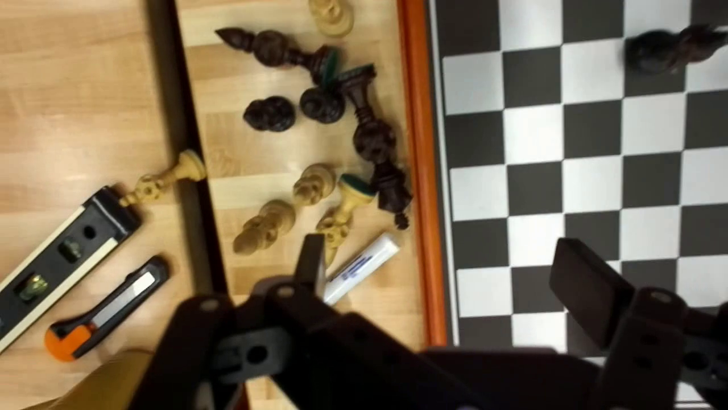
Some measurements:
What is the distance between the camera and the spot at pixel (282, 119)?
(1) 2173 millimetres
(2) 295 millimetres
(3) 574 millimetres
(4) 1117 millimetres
2

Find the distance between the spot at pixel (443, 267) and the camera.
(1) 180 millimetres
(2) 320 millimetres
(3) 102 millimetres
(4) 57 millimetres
2

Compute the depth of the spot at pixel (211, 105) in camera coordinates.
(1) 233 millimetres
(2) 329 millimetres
2

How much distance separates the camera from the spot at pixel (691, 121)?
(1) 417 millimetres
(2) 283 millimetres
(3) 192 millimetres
2

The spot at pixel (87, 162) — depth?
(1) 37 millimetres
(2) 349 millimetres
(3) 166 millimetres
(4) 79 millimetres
2

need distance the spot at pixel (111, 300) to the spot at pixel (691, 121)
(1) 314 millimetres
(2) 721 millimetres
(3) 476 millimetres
3

